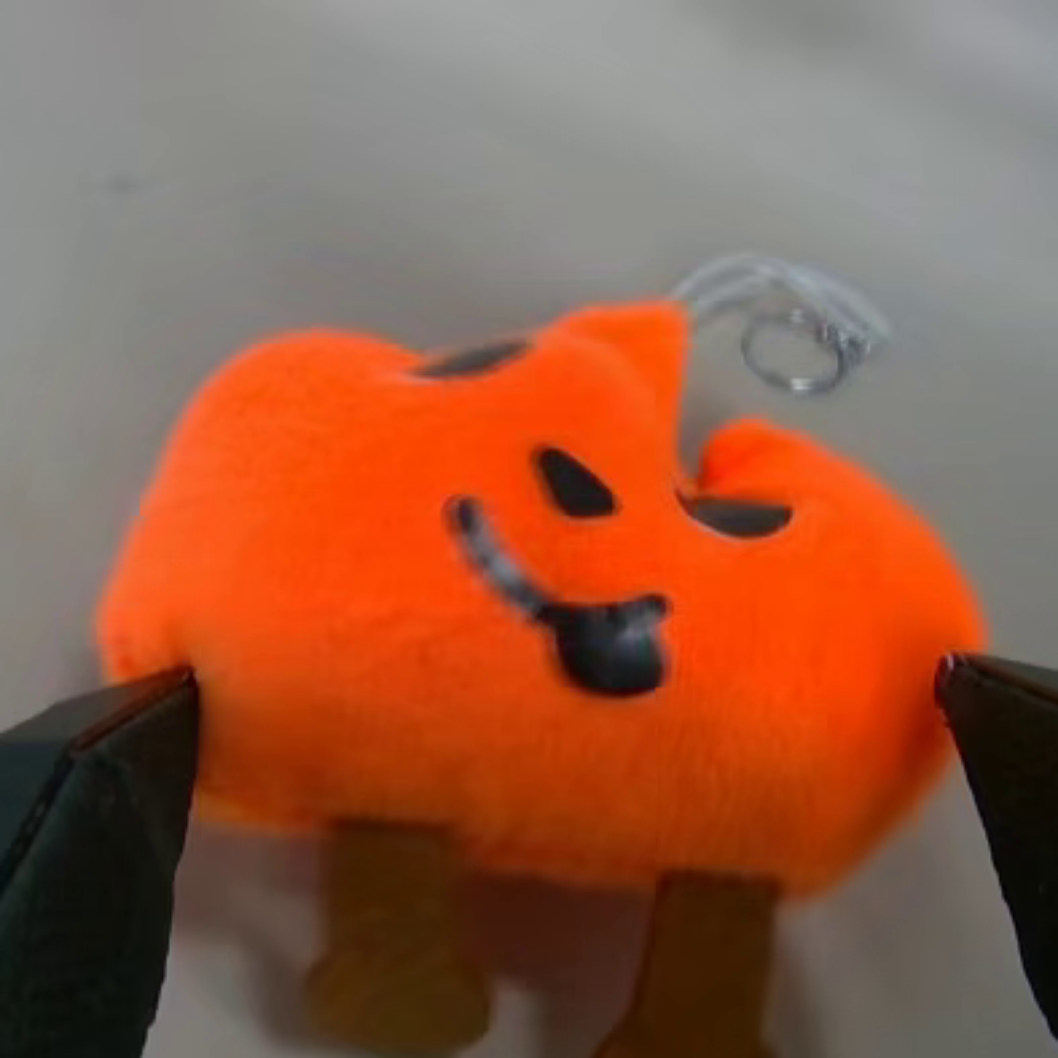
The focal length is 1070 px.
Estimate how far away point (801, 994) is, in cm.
11.5
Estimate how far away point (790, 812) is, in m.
0.10
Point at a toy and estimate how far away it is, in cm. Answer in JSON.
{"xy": [487, 643], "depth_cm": 9.4}
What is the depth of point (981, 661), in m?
0.10
